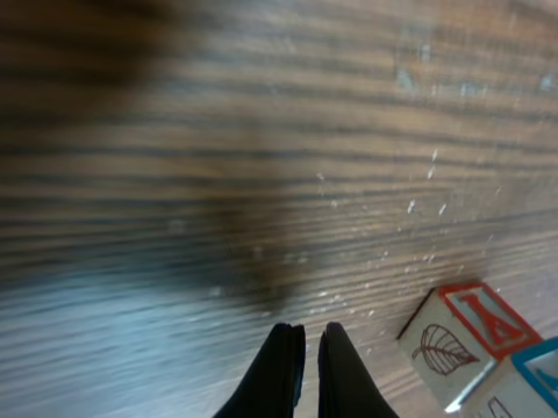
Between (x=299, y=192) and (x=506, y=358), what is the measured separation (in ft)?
0.278

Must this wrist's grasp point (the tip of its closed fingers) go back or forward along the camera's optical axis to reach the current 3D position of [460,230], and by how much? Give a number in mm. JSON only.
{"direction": "forward", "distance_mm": 19}

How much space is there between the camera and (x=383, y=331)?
0.449 feet

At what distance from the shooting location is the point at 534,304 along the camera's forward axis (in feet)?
0.615

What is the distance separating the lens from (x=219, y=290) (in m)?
0.089

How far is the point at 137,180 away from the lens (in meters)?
0.064

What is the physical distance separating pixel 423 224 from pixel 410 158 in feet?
0.087

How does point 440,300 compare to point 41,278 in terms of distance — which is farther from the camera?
point 440,300

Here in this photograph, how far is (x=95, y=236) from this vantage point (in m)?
0.068

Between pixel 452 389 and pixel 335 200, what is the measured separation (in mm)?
86

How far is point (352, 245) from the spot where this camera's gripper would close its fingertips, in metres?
0.029

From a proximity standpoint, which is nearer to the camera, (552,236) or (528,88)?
(528,88)

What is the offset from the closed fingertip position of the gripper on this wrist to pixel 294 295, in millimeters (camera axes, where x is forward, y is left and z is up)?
(6, 0, 11)

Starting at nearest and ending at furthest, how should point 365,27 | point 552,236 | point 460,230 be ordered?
point 365,27, point 460,230, point 552,236

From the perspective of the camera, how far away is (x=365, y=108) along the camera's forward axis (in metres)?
0.073

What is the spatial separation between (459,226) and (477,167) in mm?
22

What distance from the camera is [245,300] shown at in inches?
3.72

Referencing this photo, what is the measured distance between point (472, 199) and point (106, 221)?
3.72 inches

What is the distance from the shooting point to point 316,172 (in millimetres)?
78

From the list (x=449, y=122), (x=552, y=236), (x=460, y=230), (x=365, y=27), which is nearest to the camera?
(x=365, y=27)

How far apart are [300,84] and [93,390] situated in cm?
8.7

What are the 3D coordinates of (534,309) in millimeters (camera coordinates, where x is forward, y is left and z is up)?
(193, -137, -54)

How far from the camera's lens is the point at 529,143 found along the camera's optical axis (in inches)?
3.94

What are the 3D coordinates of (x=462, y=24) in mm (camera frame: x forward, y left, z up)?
(70, -35, 35)

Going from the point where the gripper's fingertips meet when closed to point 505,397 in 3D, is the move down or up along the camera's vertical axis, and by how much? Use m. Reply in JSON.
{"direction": "down", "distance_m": 0.022}

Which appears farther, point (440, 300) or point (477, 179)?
point (440, 300)

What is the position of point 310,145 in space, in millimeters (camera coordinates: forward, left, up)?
(74, -6, 12)
